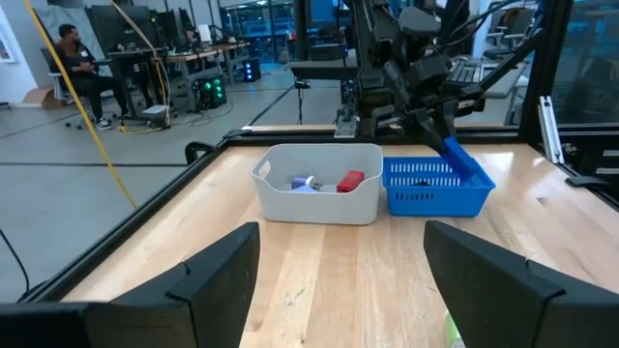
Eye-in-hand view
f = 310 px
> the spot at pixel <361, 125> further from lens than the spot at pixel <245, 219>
yes
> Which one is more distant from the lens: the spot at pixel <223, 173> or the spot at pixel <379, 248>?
spot at pixel <223, 173>
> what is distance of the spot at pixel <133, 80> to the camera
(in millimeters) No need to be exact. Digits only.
4050
